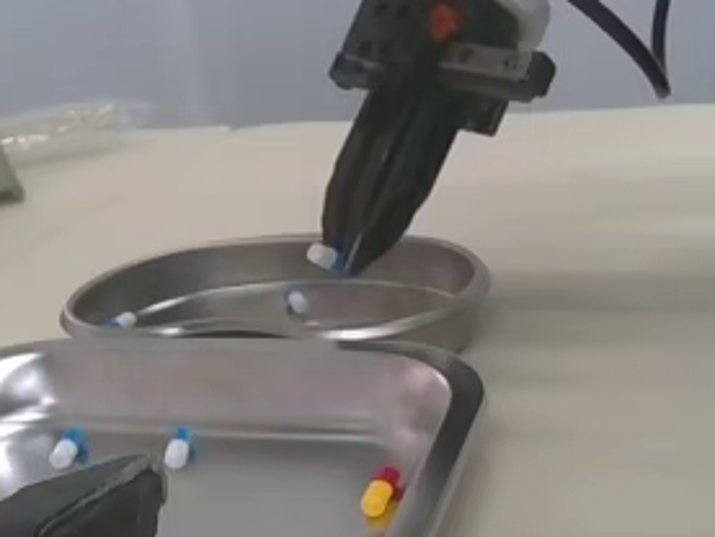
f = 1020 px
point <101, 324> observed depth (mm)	433
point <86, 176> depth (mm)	726
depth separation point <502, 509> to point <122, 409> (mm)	82
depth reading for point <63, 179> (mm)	727
